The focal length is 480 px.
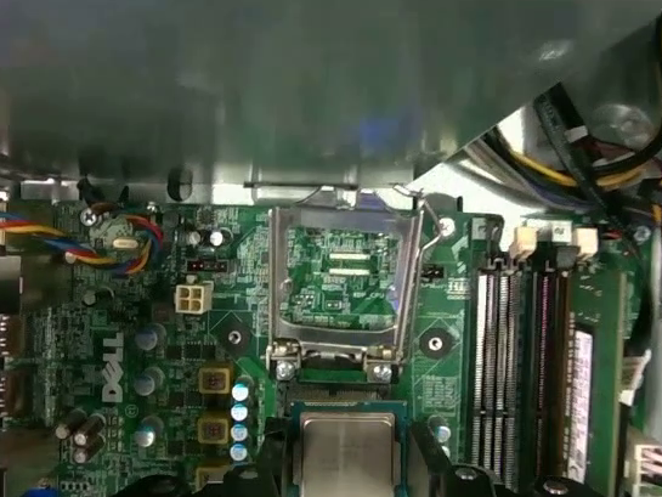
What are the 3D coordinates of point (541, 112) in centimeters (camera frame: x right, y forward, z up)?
(7.1, 16.2, 4.6)

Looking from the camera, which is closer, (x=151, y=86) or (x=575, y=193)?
(x=151, y=86)

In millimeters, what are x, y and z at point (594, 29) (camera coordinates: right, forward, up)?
(25, 46, 21)

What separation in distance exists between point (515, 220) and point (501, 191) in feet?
0.042

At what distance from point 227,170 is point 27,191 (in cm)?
9.5

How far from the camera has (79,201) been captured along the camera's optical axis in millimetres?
181

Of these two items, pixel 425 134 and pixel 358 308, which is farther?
pixel 358 308

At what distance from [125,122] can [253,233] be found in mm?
95

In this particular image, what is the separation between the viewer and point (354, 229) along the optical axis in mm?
152

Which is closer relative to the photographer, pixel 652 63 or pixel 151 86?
pixel 151 86

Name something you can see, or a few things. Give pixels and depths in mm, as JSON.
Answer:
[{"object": "cpu", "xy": [346, 459], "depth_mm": 150}, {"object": "green motherboard", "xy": [164, 351], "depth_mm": 181}]

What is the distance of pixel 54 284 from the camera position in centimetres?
17.0

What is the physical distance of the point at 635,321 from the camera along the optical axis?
0.571 feet

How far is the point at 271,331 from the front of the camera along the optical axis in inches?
6.97

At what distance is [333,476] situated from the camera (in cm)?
15.0

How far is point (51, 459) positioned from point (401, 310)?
141mm

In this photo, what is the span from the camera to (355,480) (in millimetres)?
150

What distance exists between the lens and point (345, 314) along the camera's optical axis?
181mm
